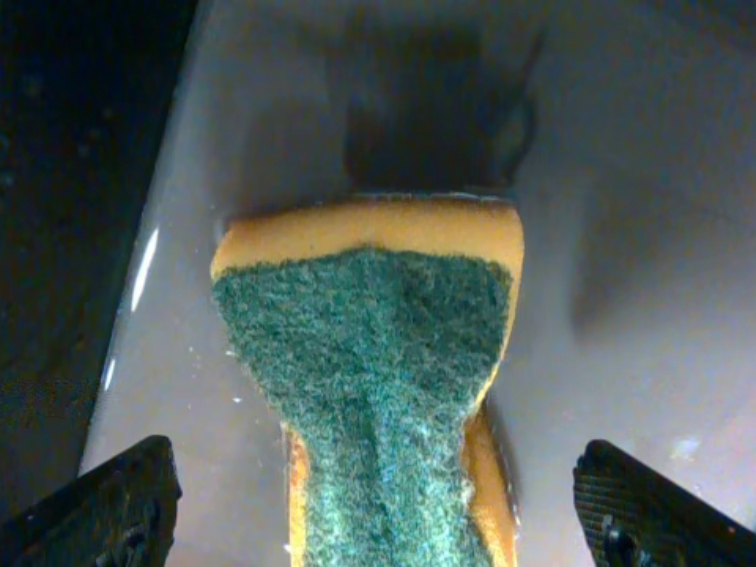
Input: am I lined up on the green-topped yellow sponge at column 366, row 363 to within 50 millimeters
Output: Yes
Input: Let me know the depth of the green-topped yellow sponge at column 366, row 363.
Output: Looks like 90 millimeters.
